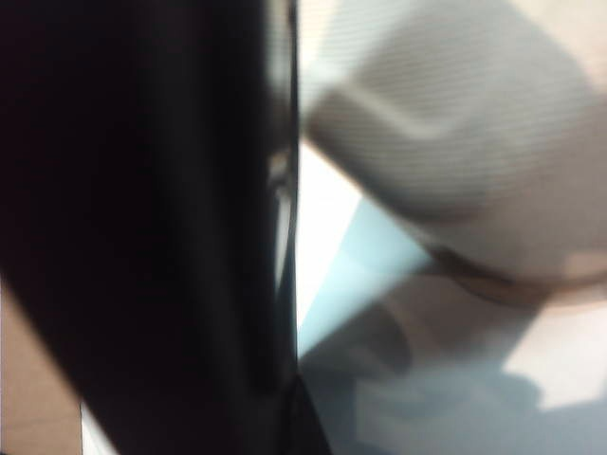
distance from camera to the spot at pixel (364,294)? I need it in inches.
6.0 in

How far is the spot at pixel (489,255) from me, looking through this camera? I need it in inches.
4.7 in

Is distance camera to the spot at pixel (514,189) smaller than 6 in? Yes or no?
yes

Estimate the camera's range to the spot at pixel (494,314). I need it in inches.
4.6 in

